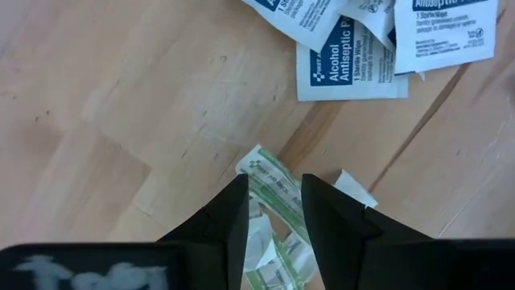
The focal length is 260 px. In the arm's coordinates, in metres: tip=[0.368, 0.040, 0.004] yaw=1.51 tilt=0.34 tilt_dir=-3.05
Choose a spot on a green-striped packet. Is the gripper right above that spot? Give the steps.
Green-striped packet: at (273, 187)
Going straight down, the gripper lands at: (280, 184)
Error right in the picture ~ -0.003 m
Error up in the picture ~ -0.001 m
Picture right, in the arm's axes = (cos(yaw), sin(yaw)) = (cos(1.51), sin(1.51)) = (0.061, 0.998)
Picture up, in the arm's axes = (-sin(yaw), cos(yaw)) = (-0.998, 0.061)
Move = error right * picture right + error up * picture up = -0.003 * (0.061, 0.998) + (-0.001) * (-0.998, 0.061) = (0.001, -0.003) m
New position = tip + move = (0.368, 0.040) + (0.001, -0.003) = (0.369, 0.037) m
Distance to move = sqrt(0.001**2 + (-0.003)**2) = 0.003 m
Lined up (within 0.02 m)? 0.003 < 0.02, so yes
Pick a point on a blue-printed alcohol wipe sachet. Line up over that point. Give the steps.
Blue-printed alcohol wipe sachet: at (349, 68)
Going straight down, the gripper lands at: (280, 184)
Error right in the picture ~ 0.030 m
Error up in the picture ~ 0.051 m
Picture right, in the arm's axes = (cos(yaw), sin(yaw)) = (cos(1.51), sin(1.51)) = (0.061, 0.998)
Picture up, in the arm's axes = (-sin(yaw), cos(yaw)) = (-0.998, 0.061)
Move = error right * picture right + error up * picture up = 0.030 * (0.061, 0.998) + 0.051 * (-0.998, 0.061) = (-0.049, 0.033) m
New position = tip + move = (0.368, 0.040) + (-0.049, 0.033) = (0.319, 0.073) m
Distance to move = sqrt((-0.049)**2 + 0.033**2) = 0.059 m
Already lined up (within 0.02 m)? 0.059 >= 0.02, so no
